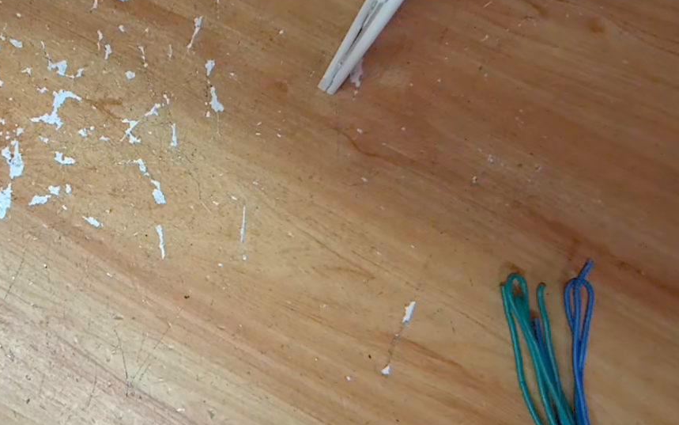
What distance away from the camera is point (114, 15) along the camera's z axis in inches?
12.37

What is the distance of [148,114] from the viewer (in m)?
0.315

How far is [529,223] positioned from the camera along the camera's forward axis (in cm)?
35.3

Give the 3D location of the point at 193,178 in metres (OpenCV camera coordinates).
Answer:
(-0.090, -0.020, 0.318)

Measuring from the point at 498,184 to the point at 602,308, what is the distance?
0.266ft

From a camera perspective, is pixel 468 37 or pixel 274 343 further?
pixel 468 37

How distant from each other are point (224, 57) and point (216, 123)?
0.040 m

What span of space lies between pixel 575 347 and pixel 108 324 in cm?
25.9

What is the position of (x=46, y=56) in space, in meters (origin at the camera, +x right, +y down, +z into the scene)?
(-0.188, -0.095, 0.304)

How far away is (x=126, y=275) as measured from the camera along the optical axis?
1.007 feet

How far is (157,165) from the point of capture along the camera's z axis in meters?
0.314

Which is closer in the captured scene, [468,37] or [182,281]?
[182,281]

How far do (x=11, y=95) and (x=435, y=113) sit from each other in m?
0.266

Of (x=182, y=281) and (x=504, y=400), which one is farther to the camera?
(x=504, y=400)

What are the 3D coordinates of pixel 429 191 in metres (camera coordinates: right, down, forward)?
(0.047, -0.013, 0.344)

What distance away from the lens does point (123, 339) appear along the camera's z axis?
305mm

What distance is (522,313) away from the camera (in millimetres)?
340

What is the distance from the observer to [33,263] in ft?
0.973

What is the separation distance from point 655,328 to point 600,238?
0.167 feet

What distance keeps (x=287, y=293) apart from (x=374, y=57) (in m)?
0.144

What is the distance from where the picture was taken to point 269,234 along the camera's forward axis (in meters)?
0.325
